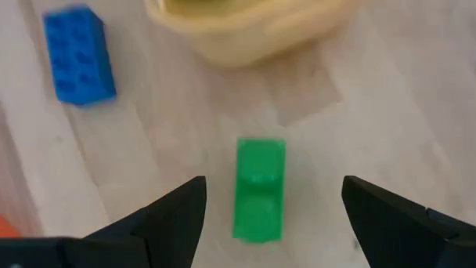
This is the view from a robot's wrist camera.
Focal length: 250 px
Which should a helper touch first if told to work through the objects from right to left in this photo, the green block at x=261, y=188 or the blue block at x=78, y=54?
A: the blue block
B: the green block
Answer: B
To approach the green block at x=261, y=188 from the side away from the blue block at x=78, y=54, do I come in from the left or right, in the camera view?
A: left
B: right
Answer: B
